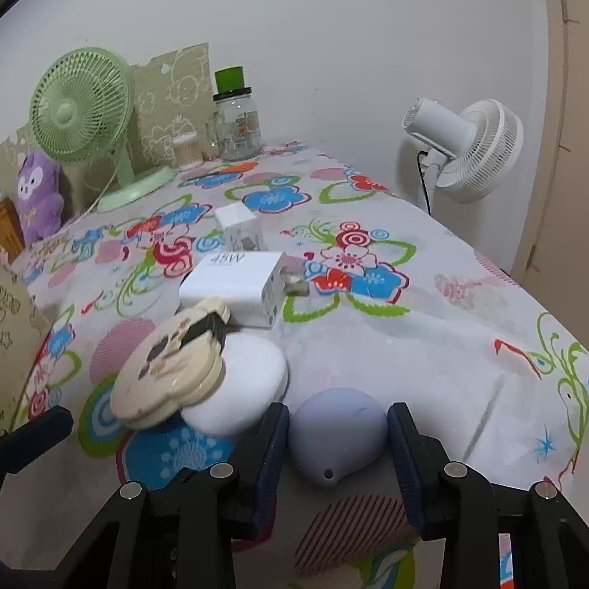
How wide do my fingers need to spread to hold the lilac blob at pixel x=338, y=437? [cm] My estimate is 4 cm.
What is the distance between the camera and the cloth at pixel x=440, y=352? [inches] 6 in, roughly.
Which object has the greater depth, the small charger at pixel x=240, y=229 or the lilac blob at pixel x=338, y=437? That would be the small charger.
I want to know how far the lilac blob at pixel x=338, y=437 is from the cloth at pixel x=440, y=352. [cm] Roughly 7 cm.
